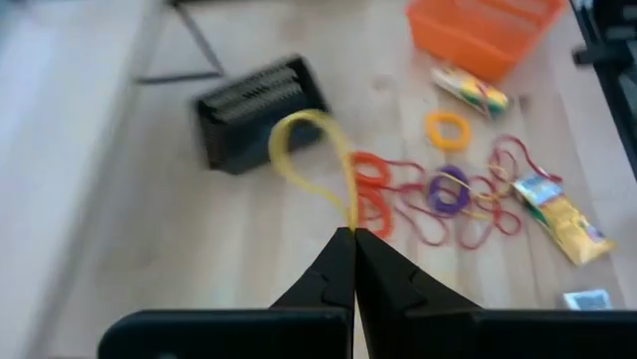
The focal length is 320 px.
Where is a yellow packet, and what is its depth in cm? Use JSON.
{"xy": [582, 242], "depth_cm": 29.8}
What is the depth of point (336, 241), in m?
0.093
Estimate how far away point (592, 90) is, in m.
0.383
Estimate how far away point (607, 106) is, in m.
0.372
